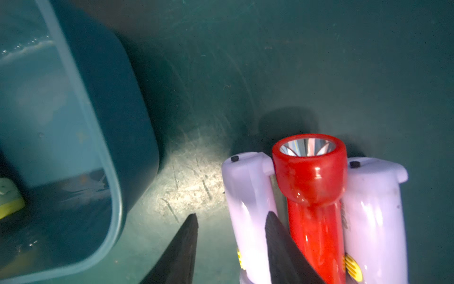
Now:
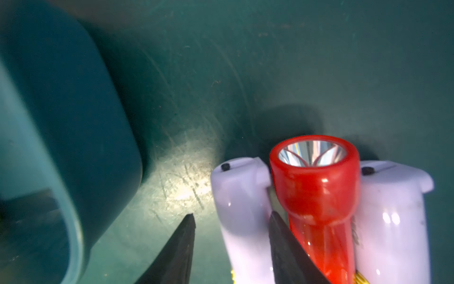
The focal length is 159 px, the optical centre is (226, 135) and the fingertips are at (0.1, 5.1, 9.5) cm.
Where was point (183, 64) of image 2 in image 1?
[199, 70]
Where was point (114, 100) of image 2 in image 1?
[139, 99]
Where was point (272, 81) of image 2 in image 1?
[274, 87]
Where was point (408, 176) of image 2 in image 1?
[387, 168]
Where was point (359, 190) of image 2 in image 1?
[346, 178]
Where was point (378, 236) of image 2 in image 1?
[363, 218]
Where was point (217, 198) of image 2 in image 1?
[227, 185]
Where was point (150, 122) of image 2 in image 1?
[168, 119]
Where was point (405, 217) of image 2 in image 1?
[384, 202]
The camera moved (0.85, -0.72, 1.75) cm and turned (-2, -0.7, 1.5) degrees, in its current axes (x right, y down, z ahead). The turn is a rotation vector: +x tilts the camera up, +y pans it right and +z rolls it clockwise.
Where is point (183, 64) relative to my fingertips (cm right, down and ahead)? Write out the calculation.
In image 1: (199, 70)
Lens distortion: small
Corrected for the turn = (199, 70) rotated by (2, 0.7, -1.5) degrees = (199, 64)
Parallax in x = 199 − 183 = 16 px
Pixels from centre = 199 − 226 = -27 px
Depth = (focal length × move right − pixels from centre × move ahead) / parallax = (159 × 0.85 − (-27) × 1.75) / 16 = (135.15 − (-47.25)) / 16 = 182.4 / 16 = 11.4 cm
Right of the camera ≈ -3.1 cm
Down from the camera ≈ -4.7 cm
Offset = (right, down, depth) − fingertips = (-3.1, -4.7, 11.4) − (0.1, 5.1, 9.5) = (-3.2, -9.8, 1.9) cm
Would closing now pinch that exact spot? no
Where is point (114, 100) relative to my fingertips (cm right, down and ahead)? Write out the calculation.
In image 1: (139, 99)
Lens distortion: small
Corrected for the turn = (139, 99) rotated by (2, 0.7, -1.5) degrees = (140, 96)
Parallax in x = 140 − 114 = 26 px
Pixels from centre = 140 − 226 = -86 px
Depth = (focal length × move right − pixels from centre × move ahead) / parallax = (159 × 0.85 − (-86) × 1.75) / 26 = (135.15 − (-150.5)) / 26 = 285.65 / 26 = 11.0 cm
Right of the camera ≈ -7.7 cm
Down from the camera ≈ -2.2 cm
Offset = (right, down, depth) − fingertips = (-7.7, -2.2, 11.0) − (0.1, 5.1, 9.5) = (-7.8, -7.3, 1.5) cm
Would closing now pinch that exact spot? no
